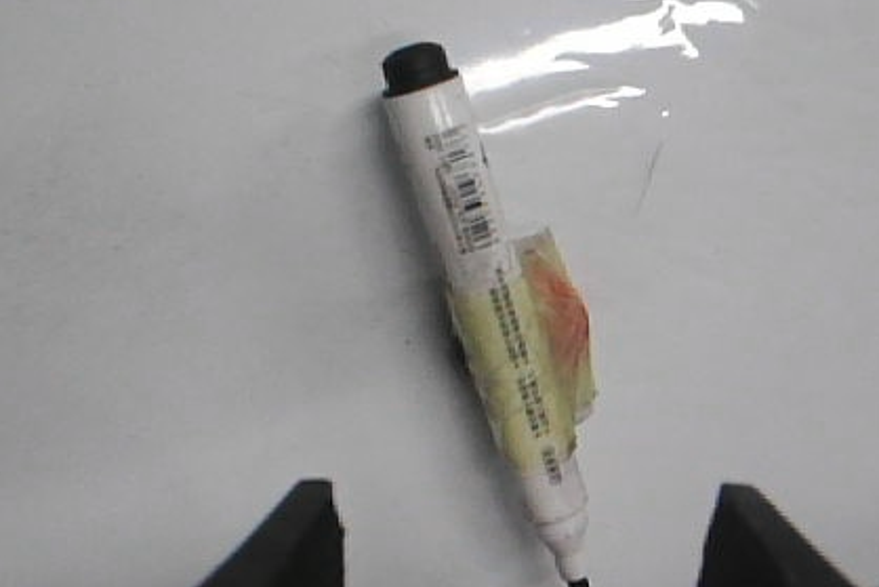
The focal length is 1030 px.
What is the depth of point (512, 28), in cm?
21.7
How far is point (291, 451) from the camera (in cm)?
23.7
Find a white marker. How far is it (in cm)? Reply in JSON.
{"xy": [495, 314], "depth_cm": 20.9}
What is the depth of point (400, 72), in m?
0.20
